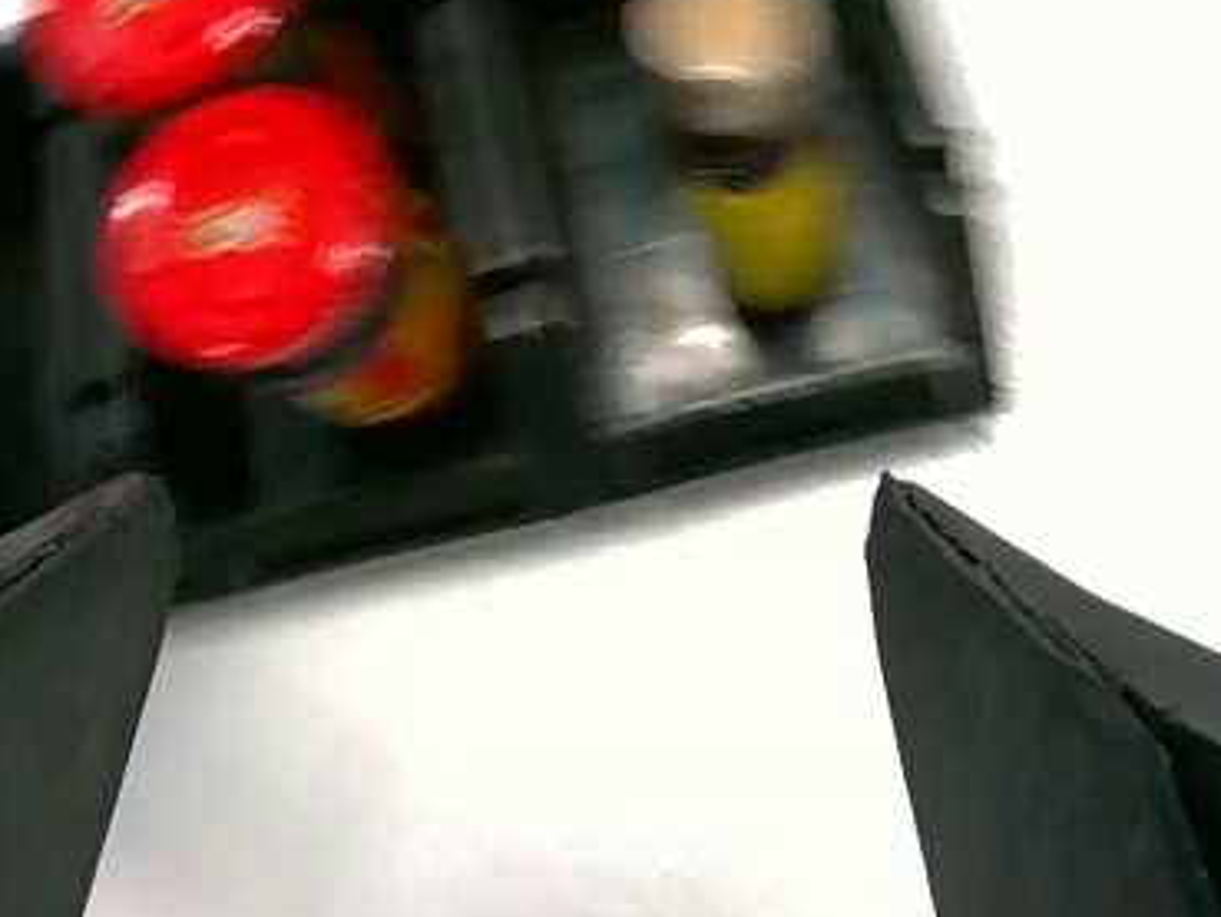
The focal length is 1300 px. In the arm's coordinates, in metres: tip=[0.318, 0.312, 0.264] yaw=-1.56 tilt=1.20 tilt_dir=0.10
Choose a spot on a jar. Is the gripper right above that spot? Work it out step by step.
Jar: at (276, 249)
Going straight down, the gripper lands at: (746, 668)
Gap right in the image ≈ -0.084 m
Gap up in the image ≈ 0.080 m
Image right, in the arm's axes = (cos(yaw), sin(yaw)) = (cos(-1.56), sin(-1.56)) = (0.011, -1.000)
Image up, in the arm's axes = (-sin(yaw), cos(yaw)) = (1.000, 0.011)
Move = gap right · image right + gap up · image up = -0.084 · (0.011, -1.000) + 0.080 · (1.000, 0.011) = (0.079, 0.085) m
Target = tip + move = (0.318, 0.312) + (0.079, 0.085) = (0.397, 0.397) m
Length of the move = √(0.079² + 0.085²) = 0.116 m
Lined up (within 0.02 m)? 0.116 ≥ 0.02, so no
